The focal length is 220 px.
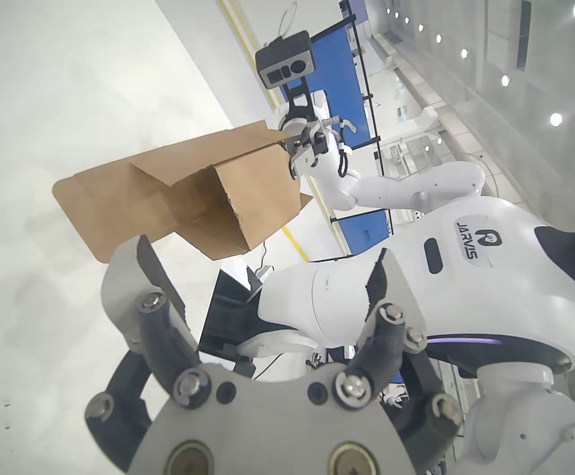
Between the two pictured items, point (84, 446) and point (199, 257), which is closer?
point (84, 446)

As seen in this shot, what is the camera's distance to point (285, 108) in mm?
386

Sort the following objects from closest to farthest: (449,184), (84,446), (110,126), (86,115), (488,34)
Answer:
(84,446)
(86,115)
(110,126)
(449,184)
(488,34)

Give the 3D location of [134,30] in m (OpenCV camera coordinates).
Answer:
(-0.294, -0.444, 0.410)

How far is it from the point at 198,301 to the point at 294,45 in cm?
45.7

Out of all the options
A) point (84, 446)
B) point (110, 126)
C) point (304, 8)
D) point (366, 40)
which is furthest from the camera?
point (366, 40)

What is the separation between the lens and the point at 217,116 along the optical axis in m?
0.63

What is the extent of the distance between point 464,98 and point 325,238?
15.330 feet

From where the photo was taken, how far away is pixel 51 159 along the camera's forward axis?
0.27 meters

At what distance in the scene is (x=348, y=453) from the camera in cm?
4.7

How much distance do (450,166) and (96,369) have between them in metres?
0.75

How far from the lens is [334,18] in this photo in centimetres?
212.2

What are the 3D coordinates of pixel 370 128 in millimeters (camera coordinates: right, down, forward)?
(1395, -1647, 3069)

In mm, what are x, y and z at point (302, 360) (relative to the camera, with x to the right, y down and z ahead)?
(284, 1207, 2173)

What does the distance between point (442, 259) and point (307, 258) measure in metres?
2.71

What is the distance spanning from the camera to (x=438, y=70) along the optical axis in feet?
15.84

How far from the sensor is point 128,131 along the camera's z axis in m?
0.38

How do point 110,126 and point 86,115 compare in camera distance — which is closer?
point 86,115

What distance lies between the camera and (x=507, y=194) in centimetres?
394.3

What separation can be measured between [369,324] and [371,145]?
154.15 inches

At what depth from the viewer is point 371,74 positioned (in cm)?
506.8

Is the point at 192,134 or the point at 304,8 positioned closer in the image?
the point at 192,134

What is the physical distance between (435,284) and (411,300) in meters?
0.32
